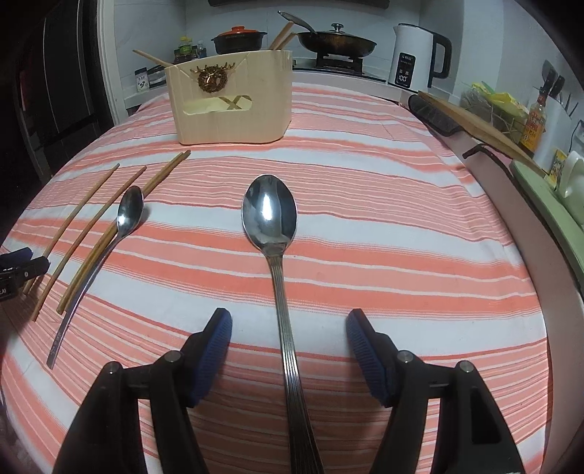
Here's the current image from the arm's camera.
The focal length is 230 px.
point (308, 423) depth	3.3 inches
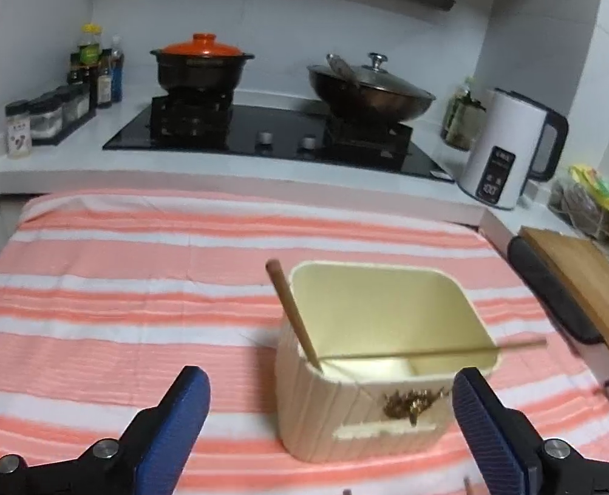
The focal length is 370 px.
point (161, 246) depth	19.9 inches
